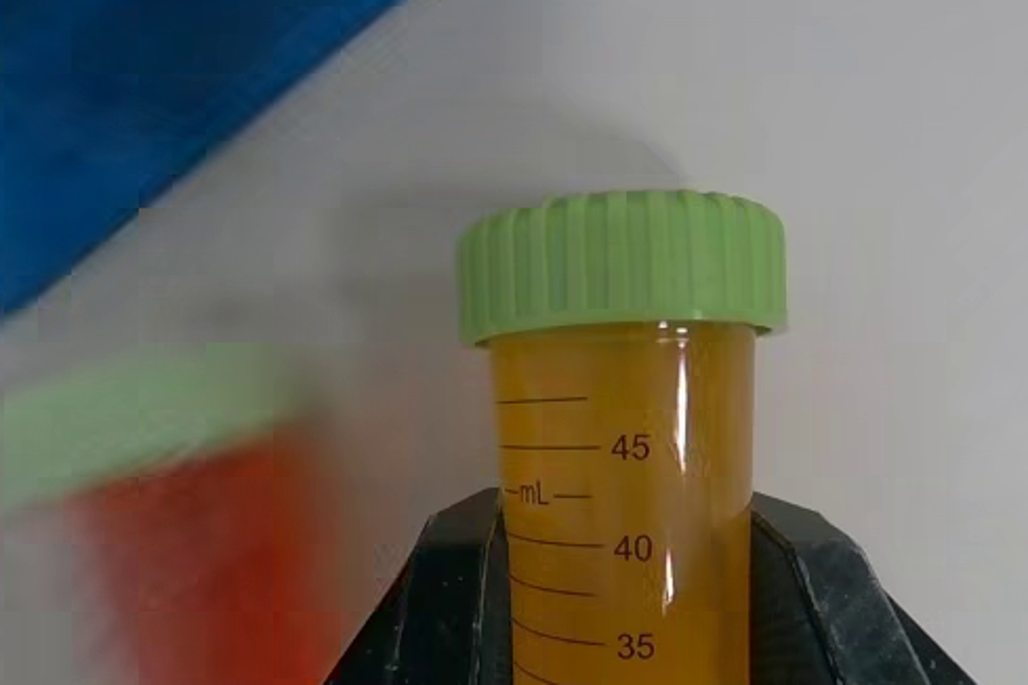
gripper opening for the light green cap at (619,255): 0.5 in
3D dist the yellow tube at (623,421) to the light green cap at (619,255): 0.6 in
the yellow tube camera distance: 3.1 in
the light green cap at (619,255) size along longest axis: 1.3 in
